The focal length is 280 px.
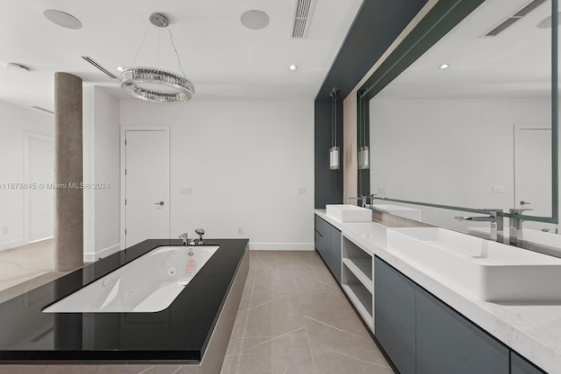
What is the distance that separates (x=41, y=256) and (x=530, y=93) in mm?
6378

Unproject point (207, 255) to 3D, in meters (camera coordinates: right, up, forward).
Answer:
(-0.78, -0.73, 2.93)

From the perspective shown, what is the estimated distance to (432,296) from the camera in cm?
121

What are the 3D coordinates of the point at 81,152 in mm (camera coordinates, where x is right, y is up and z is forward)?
(-2876, 502, 4011)

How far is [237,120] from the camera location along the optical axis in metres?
5.03

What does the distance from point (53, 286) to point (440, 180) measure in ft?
8.91

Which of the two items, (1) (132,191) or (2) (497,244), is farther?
(1) (132,191)

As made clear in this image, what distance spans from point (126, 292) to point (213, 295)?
1121 mm

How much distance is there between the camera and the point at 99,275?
1964 mm

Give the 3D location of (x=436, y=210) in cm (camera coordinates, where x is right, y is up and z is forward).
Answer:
(118, -18, 208)

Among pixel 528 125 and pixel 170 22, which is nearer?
pixel 528 125

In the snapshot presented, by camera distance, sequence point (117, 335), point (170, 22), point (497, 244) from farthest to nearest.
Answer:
point (170, 22)
point (497, 244)
point (117, 335)

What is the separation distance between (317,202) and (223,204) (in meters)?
1.72

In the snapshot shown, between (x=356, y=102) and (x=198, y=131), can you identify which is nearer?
(x=356, y=102)

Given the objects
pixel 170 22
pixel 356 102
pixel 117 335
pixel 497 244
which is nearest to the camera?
pixel 117 335

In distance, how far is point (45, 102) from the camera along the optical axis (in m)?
5.29

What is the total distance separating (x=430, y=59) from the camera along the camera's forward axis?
83.9 inches

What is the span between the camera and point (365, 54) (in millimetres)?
3059

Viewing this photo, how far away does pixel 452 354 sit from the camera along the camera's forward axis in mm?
1064

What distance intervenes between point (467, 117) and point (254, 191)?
12.1ft

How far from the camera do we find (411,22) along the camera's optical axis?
2407mm

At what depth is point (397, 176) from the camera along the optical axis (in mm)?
2684

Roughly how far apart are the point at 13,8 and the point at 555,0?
388cm
